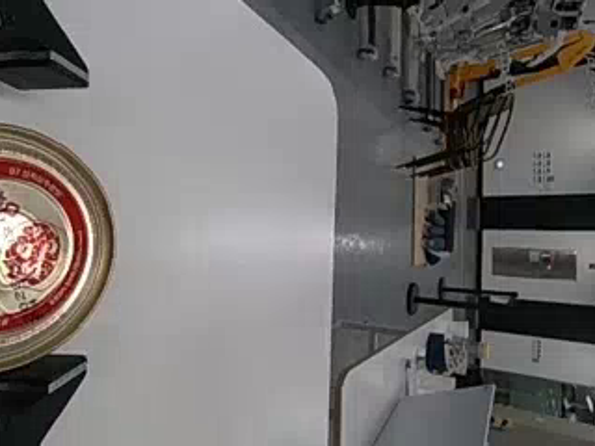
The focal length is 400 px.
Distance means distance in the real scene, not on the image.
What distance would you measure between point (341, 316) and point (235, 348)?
8.590ft

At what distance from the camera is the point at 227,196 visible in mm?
276

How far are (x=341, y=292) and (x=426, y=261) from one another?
2197 millimetres

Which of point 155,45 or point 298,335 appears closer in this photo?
point 155,45

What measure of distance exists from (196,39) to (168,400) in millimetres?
219

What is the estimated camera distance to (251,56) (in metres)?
0.301

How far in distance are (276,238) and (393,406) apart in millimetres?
860

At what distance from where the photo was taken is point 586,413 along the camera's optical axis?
853.5cm

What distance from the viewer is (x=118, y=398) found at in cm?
19.7

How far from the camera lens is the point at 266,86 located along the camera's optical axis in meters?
0.317

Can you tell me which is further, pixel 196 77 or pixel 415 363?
pixel 415 363

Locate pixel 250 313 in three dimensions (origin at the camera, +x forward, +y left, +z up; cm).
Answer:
(29.5, 3.5, -6.6)

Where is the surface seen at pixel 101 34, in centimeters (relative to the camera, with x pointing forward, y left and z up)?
(19.3, 9.8, 9.4)

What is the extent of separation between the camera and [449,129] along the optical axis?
3.536 metres

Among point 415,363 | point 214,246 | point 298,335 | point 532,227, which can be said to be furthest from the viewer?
point 532,227

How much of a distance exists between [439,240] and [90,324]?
4811 millimetres

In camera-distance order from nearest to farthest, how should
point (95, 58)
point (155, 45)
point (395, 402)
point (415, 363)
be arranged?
point (95, 58), point (155, 45), point (395, 402), point (415, 363)

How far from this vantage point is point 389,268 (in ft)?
12.122

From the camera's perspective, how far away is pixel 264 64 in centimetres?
31.6

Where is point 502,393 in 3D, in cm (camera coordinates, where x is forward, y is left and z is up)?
(921.8, -458.7, -381.8)

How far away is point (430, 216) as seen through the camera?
15.291ft

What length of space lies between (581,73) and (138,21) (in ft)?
34.408

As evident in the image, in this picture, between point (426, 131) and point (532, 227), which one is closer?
point (426, 131)
